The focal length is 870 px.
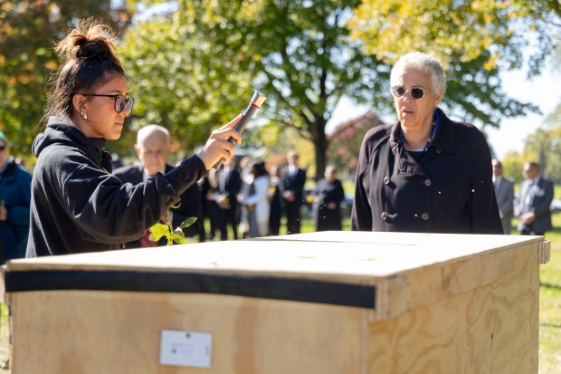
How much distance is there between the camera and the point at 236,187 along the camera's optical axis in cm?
2214

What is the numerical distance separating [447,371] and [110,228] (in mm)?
1130

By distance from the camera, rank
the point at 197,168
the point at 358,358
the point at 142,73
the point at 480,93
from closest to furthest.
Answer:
the point at 358,358 < the point at 197,168 < the point at 480,93 < the point at 142,73

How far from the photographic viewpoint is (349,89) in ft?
88.7

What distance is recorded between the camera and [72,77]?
134 inches

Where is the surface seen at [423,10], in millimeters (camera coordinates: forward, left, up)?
(15438, -2532, 3115)

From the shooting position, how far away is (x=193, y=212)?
640 cm

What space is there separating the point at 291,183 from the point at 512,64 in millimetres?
7059

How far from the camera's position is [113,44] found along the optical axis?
11.9ft

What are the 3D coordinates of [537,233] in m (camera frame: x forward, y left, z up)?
(15.52, -4.55, -0.82)

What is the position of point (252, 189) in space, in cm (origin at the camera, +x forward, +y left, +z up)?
(2039, 64, -6)

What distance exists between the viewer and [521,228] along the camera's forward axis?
51.9 feet

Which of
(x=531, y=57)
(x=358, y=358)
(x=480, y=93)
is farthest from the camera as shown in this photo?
(x=480, y=93)

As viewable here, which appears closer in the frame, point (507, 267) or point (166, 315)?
point (166, 315)

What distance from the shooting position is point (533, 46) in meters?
14.4

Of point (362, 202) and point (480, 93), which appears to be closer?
point (362, 202)

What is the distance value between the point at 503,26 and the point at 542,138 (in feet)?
73.4

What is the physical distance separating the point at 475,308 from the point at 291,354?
912 mm

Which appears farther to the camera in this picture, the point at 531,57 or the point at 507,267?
the point at 531,57

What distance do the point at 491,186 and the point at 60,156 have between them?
244 cm

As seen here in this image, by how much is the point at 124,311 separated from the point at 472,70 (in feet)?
75.7

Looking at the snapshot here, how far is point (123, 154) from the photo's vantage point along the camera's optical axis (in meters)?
47.0

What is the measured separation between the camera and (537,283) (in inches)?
149
